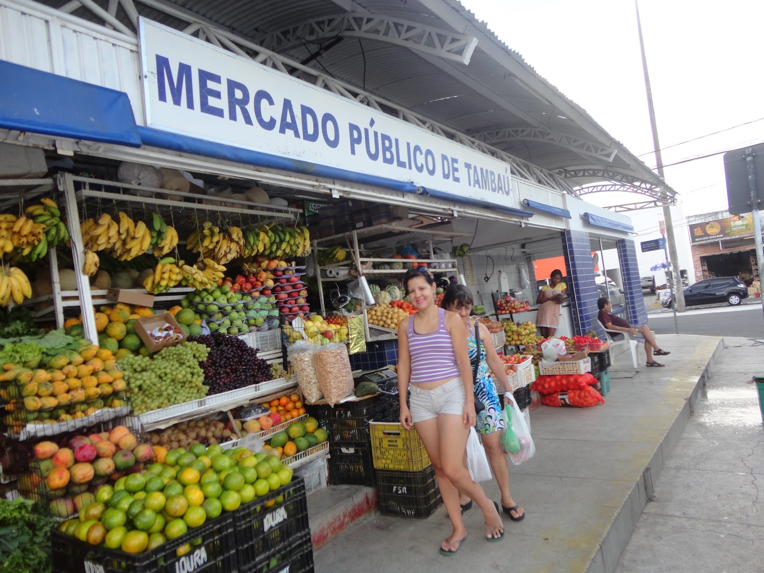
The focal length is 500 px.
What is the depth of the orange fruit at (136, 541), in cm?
246.3
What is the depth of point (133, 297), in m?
4.156
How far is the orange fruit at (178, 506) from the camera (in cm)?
268.6
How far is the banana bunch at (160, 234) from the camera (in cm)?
447.7
